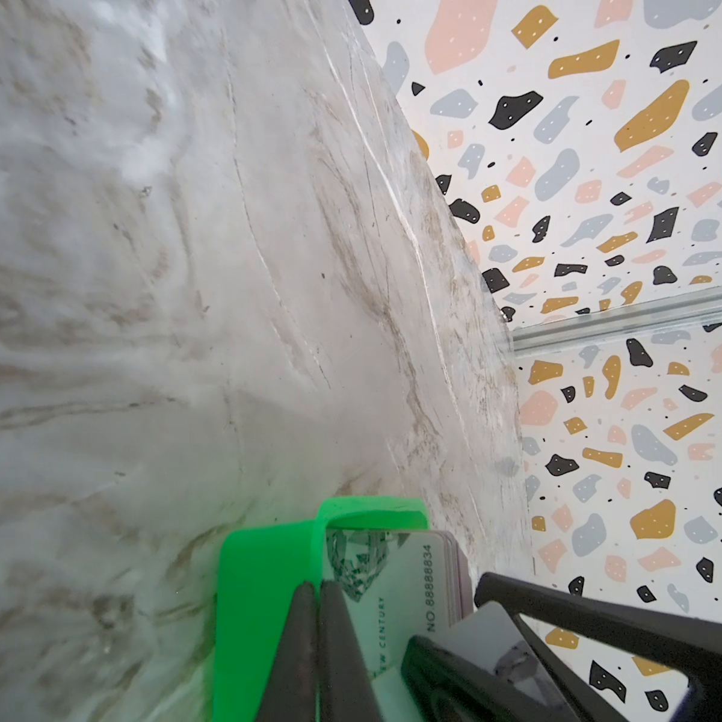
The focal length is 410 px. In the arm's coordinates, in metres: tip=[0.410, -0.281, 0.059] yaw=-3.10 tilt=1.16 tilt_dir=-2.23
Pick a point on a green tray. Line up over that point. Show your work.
Green tray: pixel (257, 570)
Spot straight below the gripper: (191, 586)
Offset right in the image ≈ 0.007 m
Offset up in the image ≈ 0.005 m
Image right, in the arm's axes = (cos(yaw), sin(yaw)) = (cos(-3.10), sin(-3.10)) = (-0.999, -0.042)
Image up, in the arm's axes = (-sin(yaw), cos(yaw)) = (0.042, -0.999)
Move = offset right × image right + offset up × image up = 0.007 × (-0.999, -0.042) + 0.005 × (0.042, -0.999) = (-0.007, -0.005) m
Target = tip + move = (0.410, -0.281) + (-0.007, -0.005) = (0.403, -0.286) m
Length of the move = √((-0.007)² + (-0.005)²) = 0.009 m
Lined up before moving (within 0.02 m)? 0.009 < 0.02, so yes
